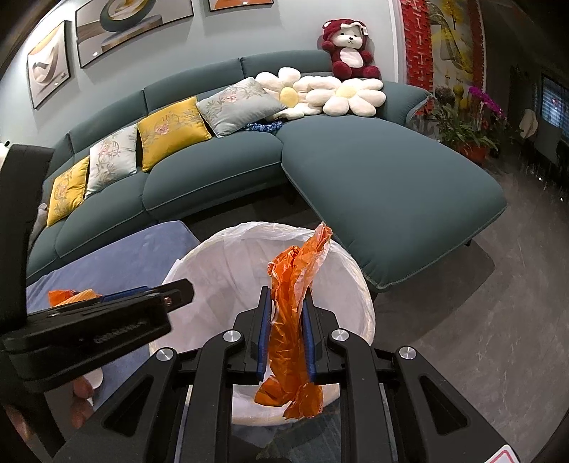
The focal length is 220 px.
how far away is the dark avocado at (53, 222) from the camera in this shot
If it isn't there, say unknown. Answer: unknown
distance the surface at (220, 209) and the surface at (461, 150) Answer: 173.1 cm.
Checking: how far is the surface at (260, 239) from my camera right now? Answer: 30.5 cm.
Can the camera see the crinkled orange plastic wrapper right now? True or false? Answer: True.
